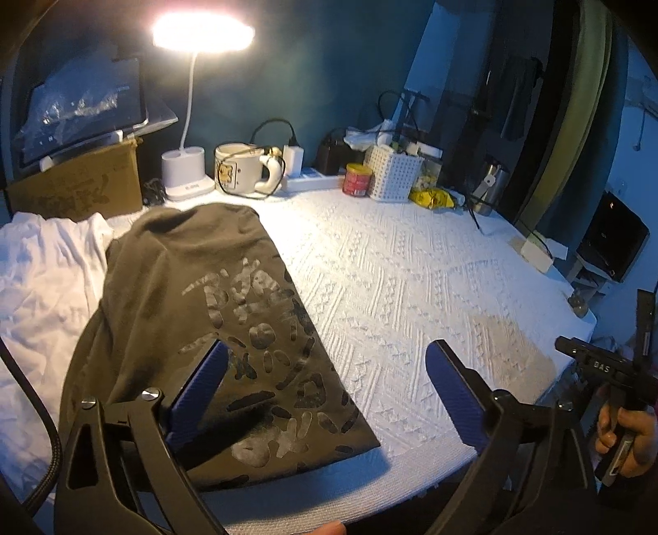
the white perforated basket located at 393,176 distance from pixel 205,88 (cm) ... 42
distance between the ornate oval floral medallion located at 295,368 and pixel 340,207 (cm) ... Ornate oval floral medallion not found
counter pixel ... 411,287
